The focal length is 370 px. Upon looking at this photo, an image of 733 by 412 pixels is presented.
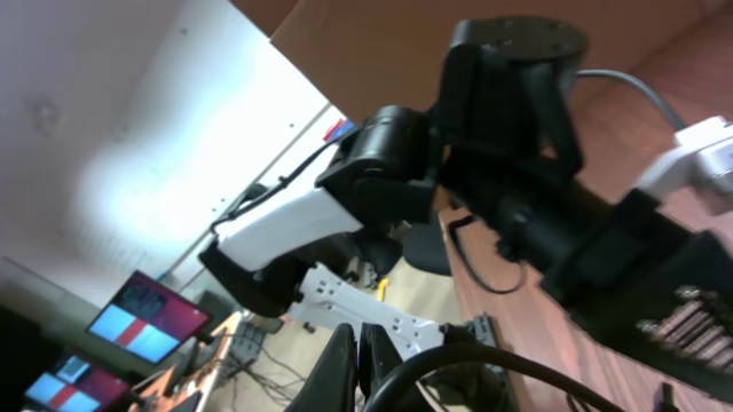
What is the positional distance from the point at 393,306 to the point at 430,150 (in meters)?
2.132

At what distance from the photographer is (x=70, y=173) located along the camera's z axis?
2.694m

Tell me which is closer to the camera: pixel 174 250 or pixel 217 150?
pixel 217 150

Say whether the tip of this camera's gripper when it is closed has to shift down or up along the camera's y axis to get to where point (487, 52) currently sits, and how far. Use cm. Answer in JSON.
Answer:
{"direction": "up", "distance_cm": 11.3}

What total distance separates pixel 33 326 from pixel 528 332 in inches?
163.95

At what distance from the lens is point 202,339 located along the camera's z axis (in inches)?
64.91

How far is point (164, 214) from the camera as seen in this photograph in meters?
2.891

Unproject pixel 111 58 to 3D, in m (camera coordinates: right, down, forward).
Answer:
(-1.576, -0.920, 2.308)

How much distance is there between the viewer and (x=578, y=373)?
1.605ft

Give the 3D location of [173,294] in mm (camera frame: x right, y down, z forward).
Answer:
(-749, 354, 1463)

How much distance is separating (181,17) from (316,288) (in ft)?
7.773

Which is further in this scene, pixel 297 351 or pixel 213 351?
pixel 297 351

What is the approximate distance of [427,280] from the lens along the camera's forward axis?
2.185 metres

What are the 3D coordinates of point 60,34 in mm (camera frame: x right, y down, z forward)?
(-1844, -1040, 2242)

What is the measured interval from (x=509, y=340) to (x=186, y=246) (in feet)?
9.715

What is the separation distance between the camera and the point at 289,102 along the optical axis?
2459mm

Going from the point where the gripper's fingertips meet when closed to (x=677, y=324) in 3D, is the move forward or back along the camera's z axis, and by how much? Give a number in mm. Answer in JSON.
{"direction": "forward", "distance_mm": 63}

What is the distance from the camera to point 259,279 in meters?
0.402

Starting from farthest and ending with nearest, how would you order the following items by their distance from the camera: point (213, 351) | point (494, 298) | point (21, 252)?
point (21, 252)
point (213, 351)
point (494, 298)

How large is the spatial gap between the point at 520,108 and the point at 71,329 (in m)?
4.446

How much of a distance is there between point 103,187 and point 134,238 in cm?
47.9

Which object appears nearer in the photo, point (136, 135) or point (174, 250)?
point (136, 135)

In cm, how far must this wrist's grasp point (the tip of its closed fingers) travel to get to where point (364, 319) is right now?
36.8

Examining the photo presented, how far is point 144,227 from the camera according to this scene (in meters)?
2.943

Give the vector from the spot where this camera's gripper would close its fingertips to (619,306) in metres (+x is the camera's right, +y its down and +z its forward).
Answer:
(0.113, 0.009, 0.066)

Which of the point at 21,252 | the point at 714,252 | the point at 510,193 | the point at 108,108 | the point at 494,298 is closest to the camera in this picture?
the point at 714,252

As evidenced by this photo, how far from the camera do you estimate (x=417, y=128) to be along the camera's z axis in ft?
0.863
